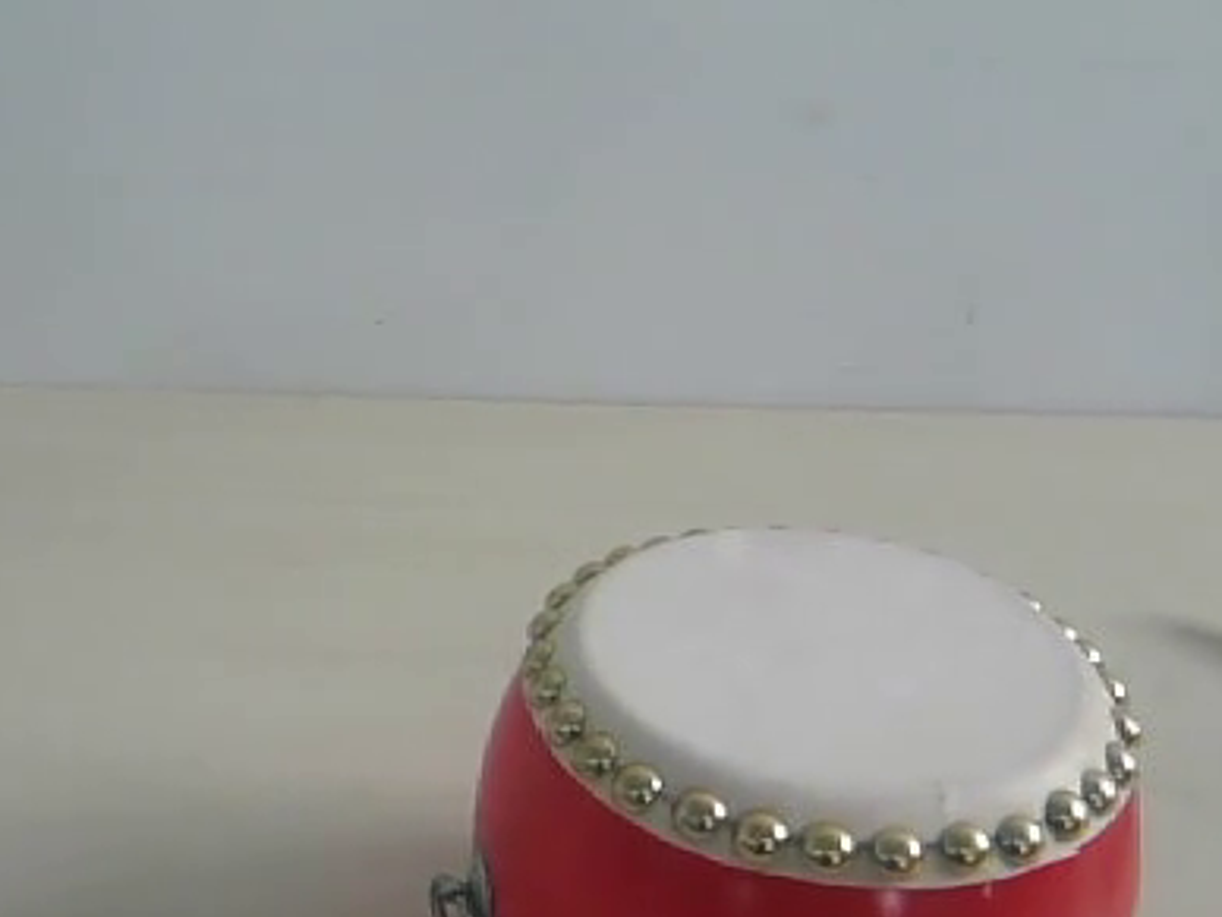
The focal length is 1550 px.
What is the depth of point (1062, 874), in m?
0.28
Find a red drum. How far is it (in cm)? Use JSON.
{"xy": [814, 798], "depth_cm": 27.6}
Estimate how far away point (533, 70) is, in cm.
60.6
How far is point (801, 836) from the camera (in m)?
0.27
